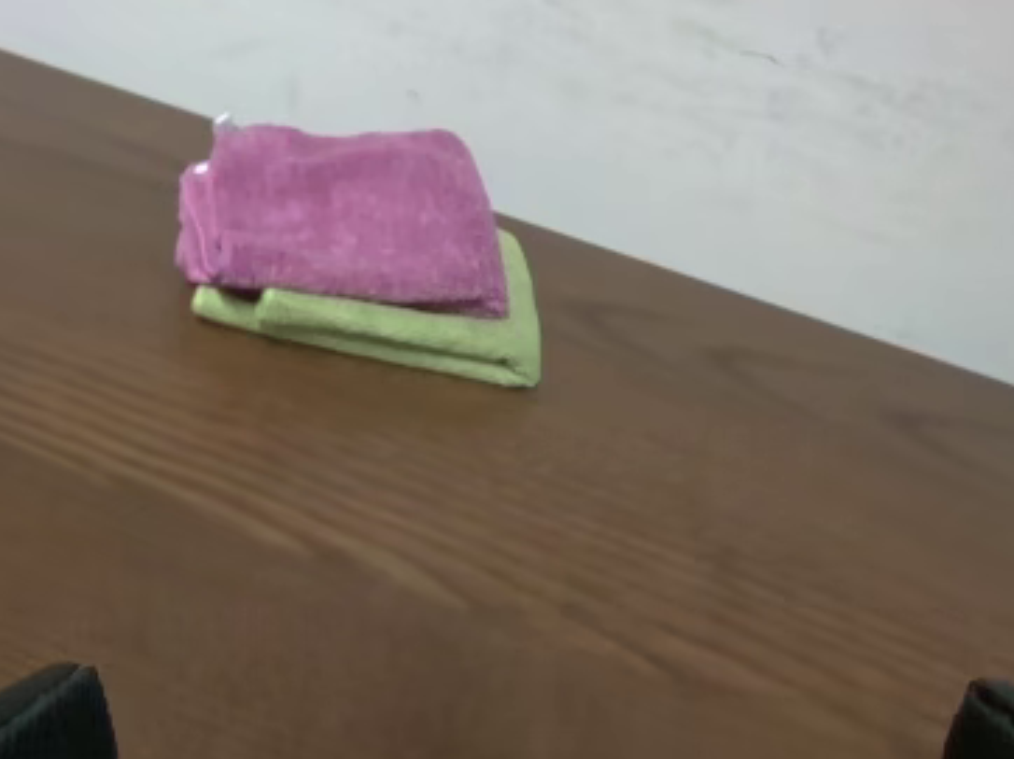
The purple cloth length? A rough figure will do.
155 millimeters
